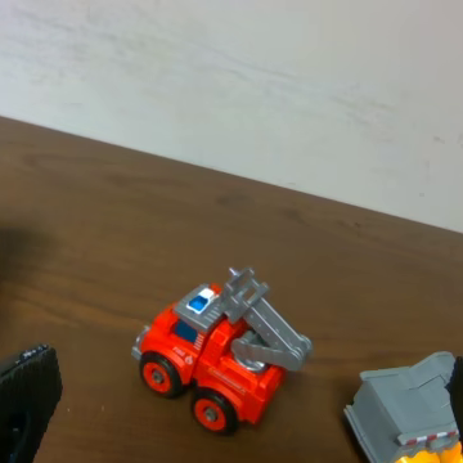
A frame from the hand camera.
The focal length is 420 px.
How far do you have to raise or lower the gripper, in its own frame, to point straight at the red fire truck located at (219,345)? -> Down 9.7cm.
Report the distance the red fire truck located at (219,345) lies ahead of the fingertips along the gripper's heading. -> 12.8cm.
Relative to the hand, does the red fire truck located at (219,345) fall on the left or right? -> Left.
